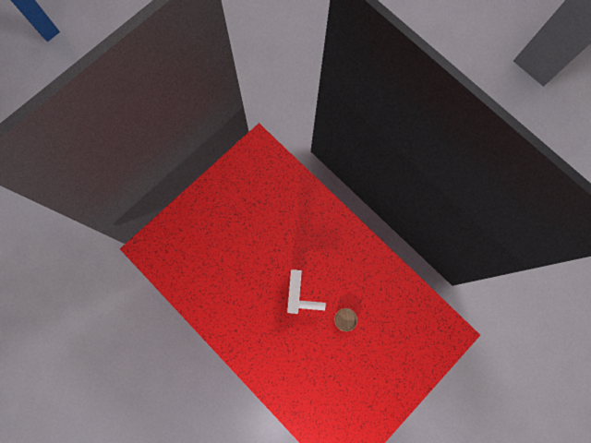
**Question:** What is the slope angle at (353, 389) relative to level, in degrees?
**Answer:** 0

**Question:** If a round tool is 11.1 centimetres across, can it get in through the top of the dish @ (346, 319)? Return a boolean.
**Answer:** False

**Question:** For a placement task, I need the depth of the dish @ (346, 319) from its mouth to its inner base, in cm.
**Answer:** 1.4

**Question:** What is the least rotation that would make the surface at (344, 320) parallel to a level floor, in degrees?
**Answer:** 0

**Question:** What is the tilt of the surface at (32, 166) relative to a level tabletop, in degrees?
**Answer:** 90

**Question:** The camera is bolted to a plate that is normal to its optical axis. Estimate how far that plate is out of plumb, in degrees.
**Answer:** 78

